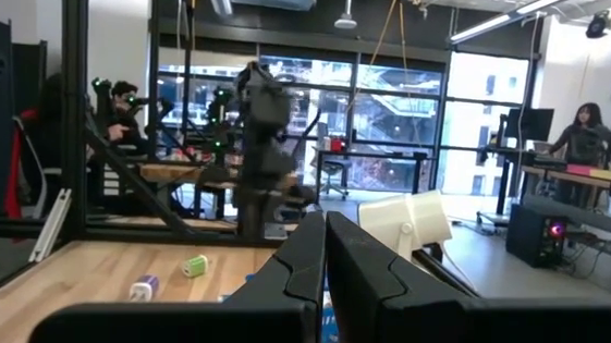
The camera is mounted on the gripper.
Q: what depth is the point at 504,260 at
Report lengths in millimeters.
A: ~3129 mm.
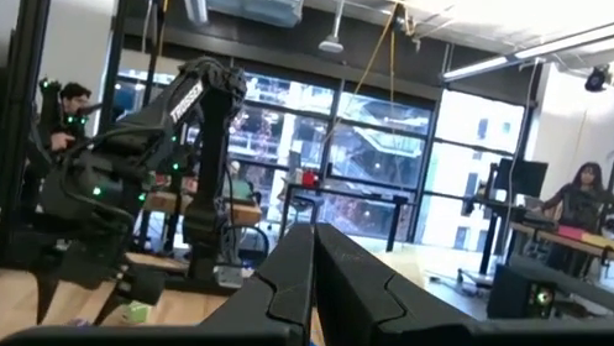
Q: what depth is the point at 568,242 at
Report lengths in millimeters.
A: ~3113 mm.
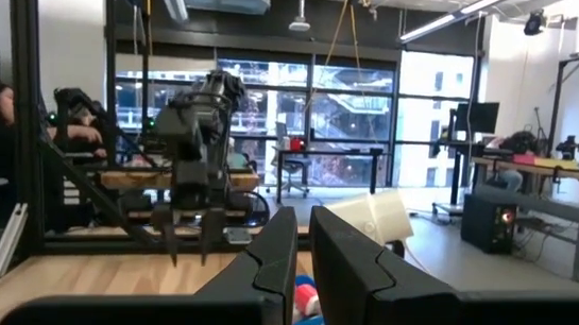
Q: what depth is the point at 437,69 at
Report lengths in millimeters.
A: ~4664 mm.
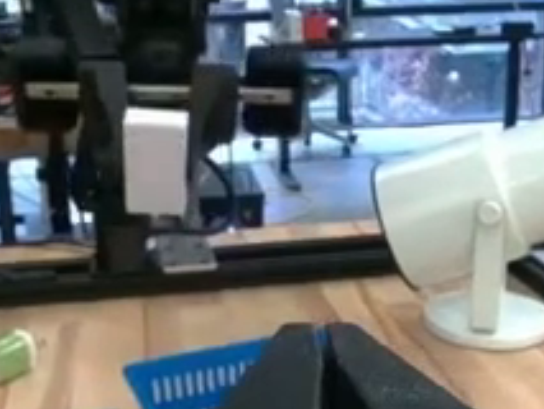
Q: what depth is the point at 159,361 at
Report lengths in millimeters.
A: ~495 mm.
